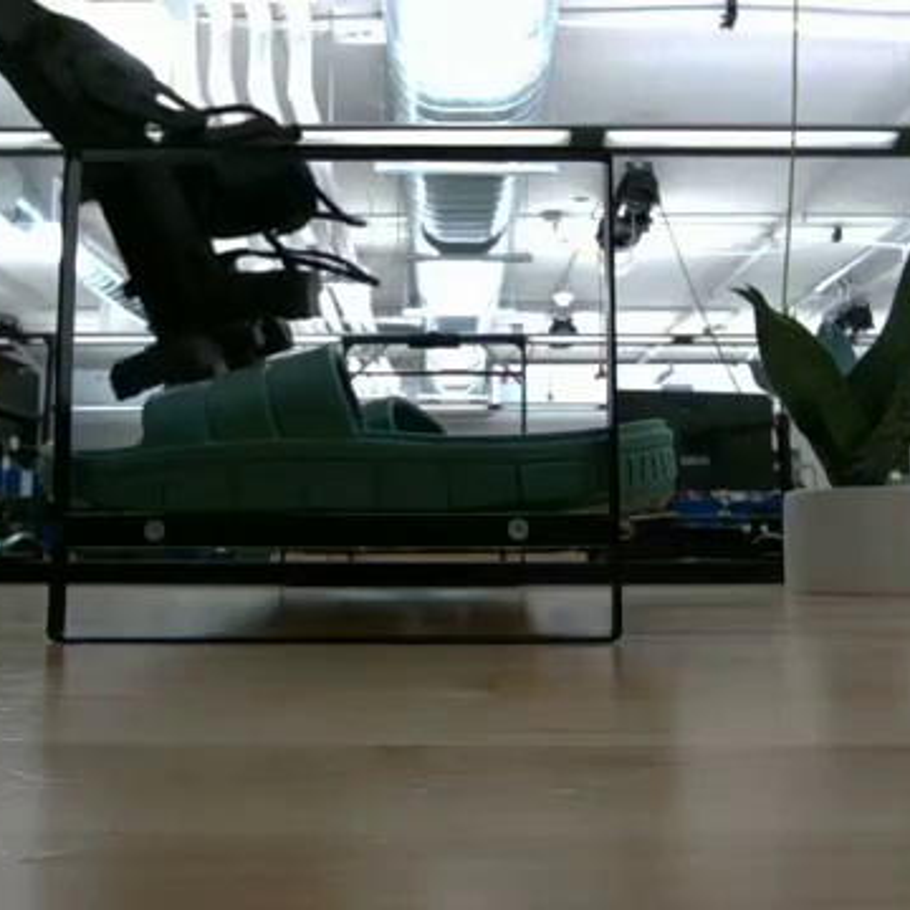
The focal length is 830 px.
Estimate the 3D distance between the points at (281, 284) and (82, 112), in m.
0.15
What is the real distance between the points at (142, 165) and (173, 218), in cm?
3.5
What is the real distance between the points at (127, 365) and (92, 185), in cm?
12.5
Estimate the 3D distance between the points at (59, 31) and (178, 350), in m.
0.21
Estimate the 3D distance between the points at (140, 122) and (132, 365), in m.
0.16
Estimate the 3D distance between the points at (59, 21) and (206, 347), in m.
0.22
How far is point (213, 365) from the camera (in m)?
0.46
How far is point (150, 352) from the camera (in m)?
0.45
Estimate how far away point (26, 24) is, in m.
0.49
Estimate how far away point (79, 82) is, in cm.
48.1
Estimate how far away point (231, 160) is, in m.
0.53
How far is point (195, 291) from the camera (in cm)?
51.3
